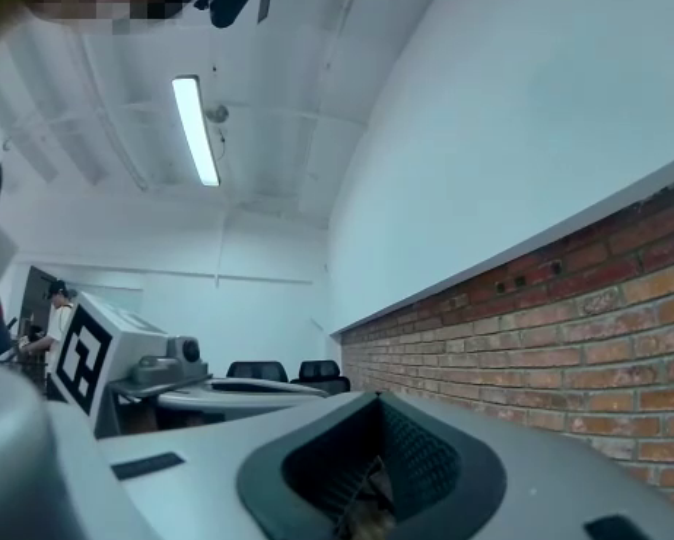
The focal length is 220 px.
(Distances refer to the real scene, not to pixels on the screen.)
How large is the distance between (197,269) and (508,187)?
3.131 metres

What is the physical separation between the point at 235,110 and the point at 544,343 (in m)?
2.549

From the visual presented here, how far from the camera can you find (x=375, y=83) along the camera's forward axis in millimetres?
1423

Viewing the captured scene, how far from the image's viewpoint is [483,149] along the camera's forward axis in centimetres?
52.1

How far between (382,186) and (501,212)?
36.70 inches

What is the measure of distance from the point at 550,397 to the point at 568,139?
2.068 feet

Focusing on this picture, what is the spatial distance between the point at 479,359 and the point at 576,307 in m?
0.379

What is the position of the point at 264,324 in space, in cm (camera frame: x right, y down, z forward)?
(-88.3, 64.5, 263.3)

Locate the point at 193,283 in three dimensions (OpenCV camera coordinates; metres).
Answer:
(-1.793, 0.149, 2.613)

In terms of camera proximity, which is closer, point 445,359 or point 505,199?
point 505,199

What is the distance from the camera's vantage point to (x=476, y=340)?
649 mm

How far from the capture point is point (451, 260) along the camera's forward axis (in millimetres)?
643

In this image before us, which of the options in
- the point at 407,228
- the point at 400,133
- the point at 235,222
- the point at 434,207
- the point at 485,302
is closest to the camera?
the point at 485,302

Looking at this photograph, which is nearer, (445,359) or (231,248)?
(445,359)

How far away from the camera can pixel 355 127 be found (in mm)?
1815

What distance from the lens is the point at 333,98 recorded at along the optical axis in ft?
5.212

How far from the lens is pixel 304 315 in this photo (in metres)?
2.771

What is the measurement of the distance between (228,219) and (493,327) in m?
3.231

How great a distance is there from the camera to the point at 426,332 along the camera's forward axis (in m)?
0.956

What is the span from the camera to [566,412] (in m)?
0.291

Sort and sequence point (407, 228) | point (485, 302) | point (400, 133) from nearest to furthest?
point (485, 302), point (407, 228), point (400, 133)

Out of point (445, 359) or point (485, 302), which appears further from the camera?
point (445, 359)

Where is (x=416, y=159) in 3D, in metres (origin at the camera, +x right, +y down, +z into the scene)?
(0.347, -0.516, 0.921)
